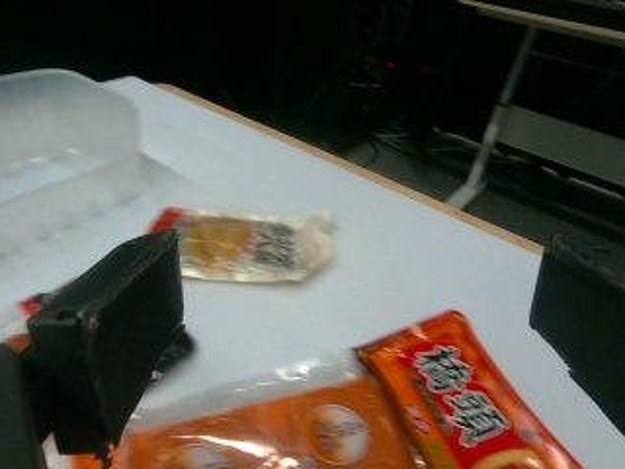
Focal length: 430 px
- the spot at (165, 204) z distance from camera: 428 millimetres
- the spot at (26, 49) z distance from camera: 1046 millimetres
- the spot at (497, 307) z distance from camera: 363 millimetres
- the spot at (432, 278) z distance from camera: 384 millimetres
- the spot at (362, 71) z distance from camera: 1846 millimetres
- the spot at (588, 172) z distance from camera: 1540 millimetres
